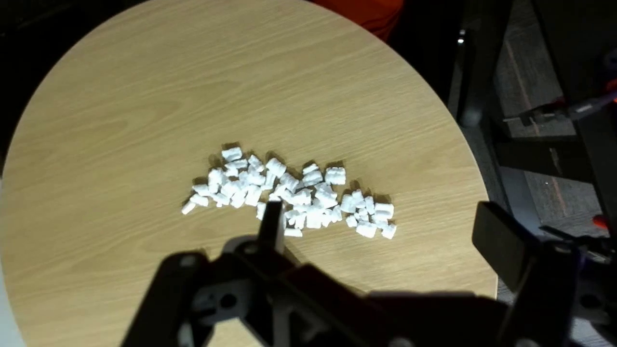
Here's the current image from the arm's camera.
<question>How far is the spot at (602,150) from me, looking through this camera in inches?</question>
<answer>~18.6 inches</answer>
<question>Find the distance between the spot at (292,73) and the camera. Give it in inches.</question>
<answer>~21.9 inches</answer>
<question>From the camera, how far is the spot at (171,326) in inches?</question>
<answer>~3.2 inches</answer>
<question>is the spot at (312,321) more distant from the lens than the spot at (485,153)
Write 1 for yes and 0 for no.</question>
<answer>0</answer>
<question>Work out which of the spot at (476,102) and the spot at (292,312) is closer to the camera.</question>
<answer>The spot at (292,312)</answer>
